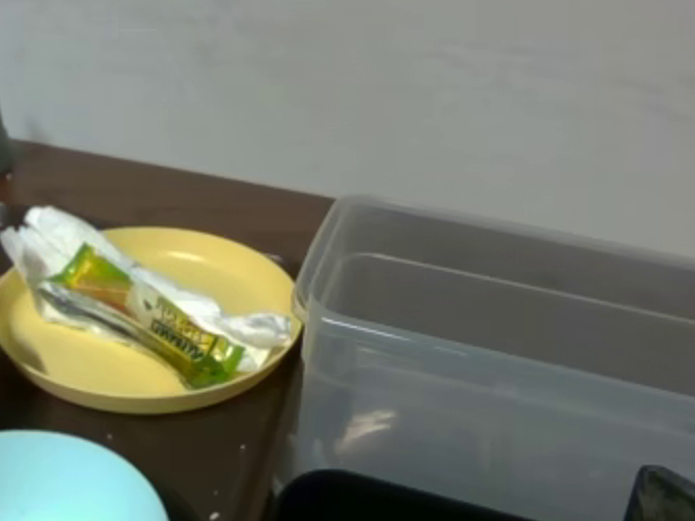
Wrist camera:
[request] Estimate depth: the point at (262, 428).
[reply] Roughly 13.7 inches.
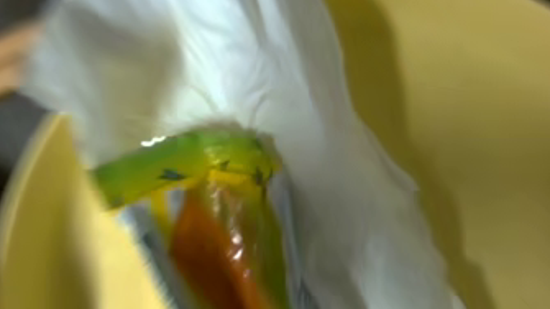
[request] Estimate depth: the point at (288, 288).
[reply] Roughly 4.9 inches.
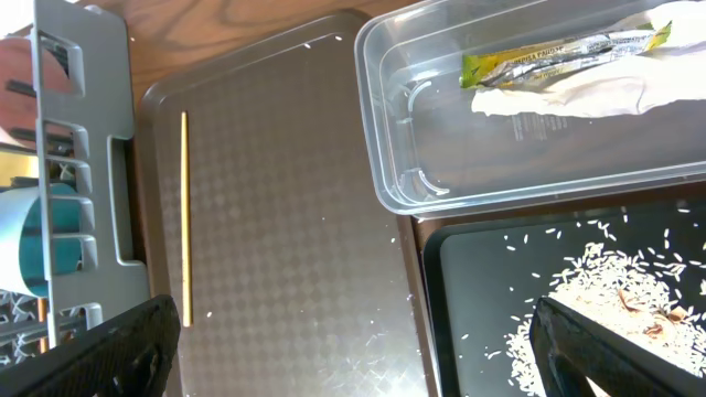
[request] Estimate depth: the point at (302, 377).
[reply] Roughly 13.7 inches.
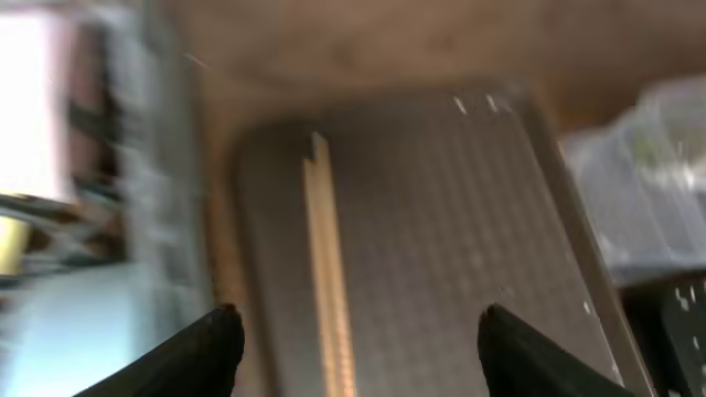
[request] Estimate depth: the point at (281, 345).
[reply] Roughly 10.7 inches.
